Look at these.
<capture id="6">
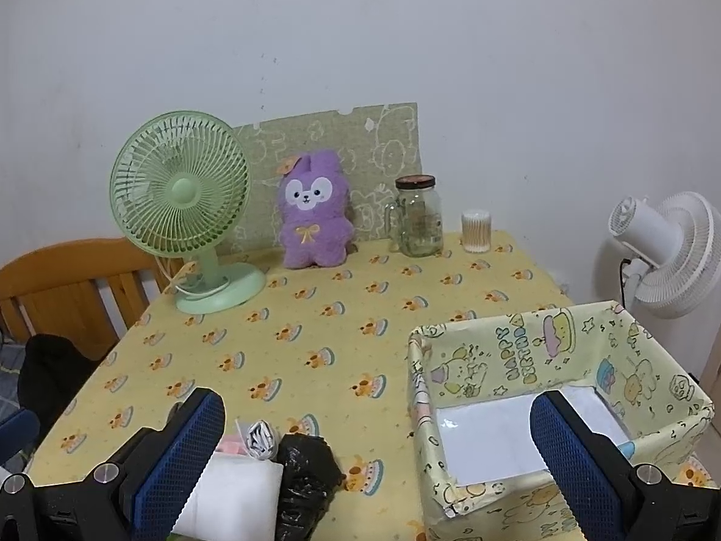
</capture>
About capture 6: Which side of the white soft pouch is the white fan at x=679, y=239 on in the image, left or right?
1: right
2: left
1

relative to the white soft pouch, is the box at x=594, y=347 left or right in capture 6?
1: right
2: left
1

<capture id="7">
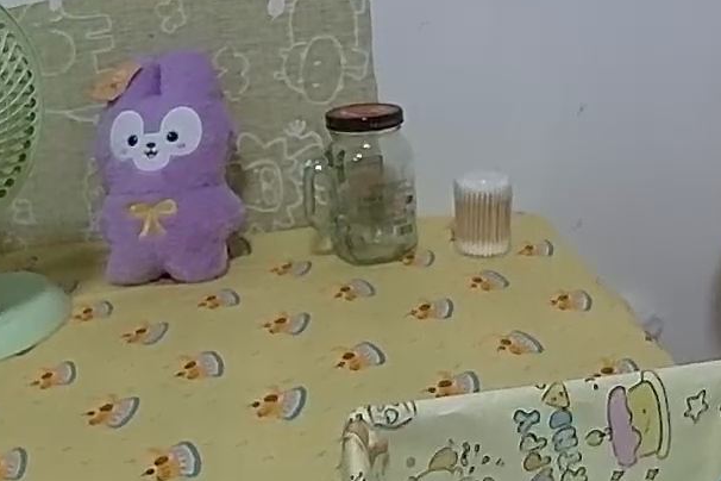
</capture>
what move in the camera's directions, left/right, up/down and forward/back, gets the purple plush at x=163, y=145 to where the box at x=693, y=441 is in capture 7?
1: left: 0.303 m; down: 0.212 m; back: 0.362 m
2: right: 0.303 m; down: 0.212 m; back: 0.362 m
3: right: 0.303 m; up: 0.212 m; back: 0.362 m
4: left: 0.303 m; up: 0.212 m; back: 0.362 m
2

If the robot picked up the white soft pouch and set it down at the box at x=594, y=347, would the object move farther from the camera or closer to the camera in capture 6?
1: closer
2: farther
2

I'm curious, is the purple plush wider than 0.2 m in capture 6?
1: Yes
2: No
2

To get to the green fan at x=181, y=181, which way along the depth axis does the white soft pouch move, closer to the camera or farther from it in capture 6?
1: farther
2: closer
1

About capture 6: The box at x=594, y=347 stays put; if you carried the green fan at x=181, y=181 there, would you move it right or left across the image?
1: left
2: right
2

